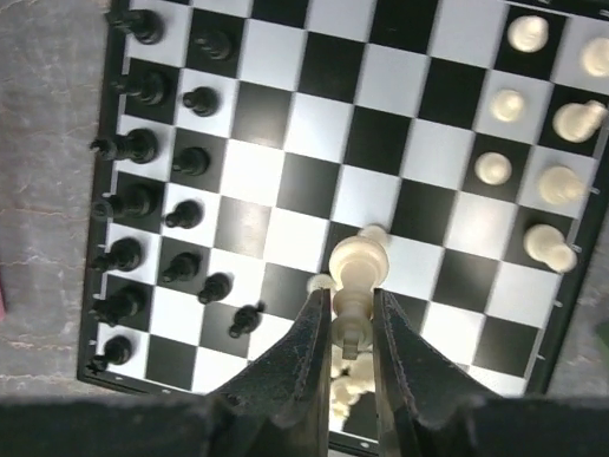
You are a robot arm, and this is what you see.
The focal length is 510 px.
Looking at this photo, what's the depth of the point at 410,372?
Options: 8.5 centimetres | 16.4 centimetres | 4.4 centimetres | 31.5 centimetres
8.5 centimetres
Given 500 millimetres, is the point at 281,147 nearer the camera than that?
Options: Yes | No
Yes
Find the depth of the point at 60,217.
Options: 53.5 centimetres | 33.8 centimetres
33.8 centimetres
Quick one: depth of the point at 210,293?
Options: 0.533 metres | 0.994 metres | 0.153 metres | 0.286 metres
0.286 metres
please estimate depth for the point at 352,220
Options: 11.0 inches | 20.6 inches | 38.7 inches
11.0 inches
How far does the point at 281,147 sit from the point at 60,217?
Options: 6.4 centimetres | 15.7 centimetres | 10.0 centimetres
15.7 centimetres
